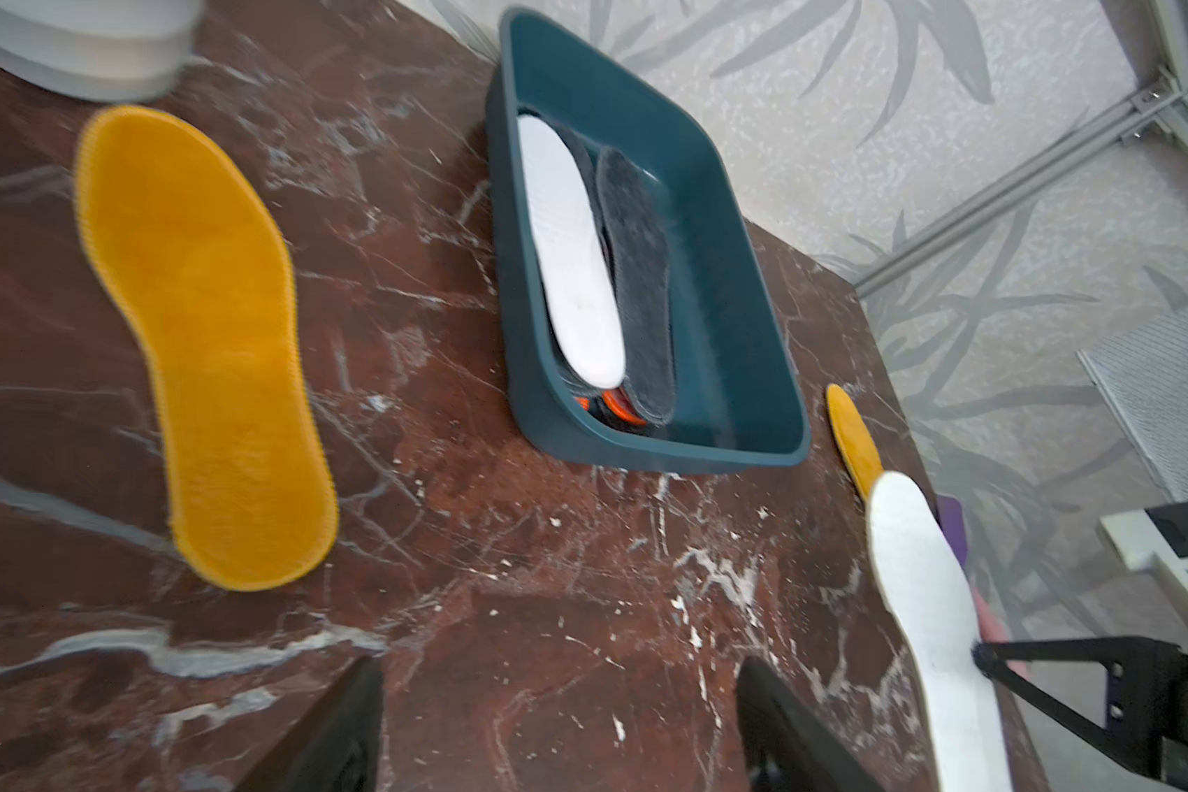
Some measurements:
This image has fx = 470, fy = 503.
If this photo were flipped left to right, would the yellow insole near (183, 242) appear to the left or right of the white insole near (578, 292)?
right

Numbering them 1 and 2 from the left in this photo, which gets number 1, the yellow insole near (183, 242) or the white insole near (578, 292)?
the yellow insole

